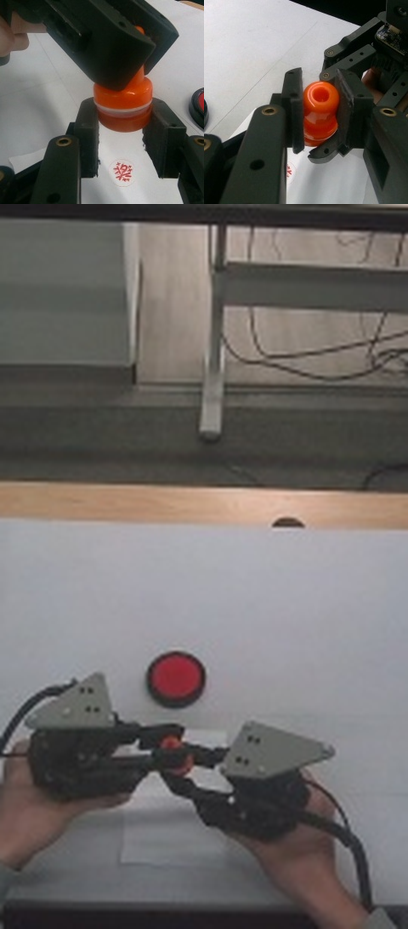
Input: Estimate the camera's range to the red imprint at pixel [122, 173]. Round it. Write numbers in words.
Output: fifteen centimetres
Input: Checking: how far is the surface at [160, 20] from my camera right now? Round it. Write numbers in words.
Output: seven centimetres
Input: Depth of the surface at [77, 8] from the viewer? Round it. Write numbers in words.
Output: six centimetres
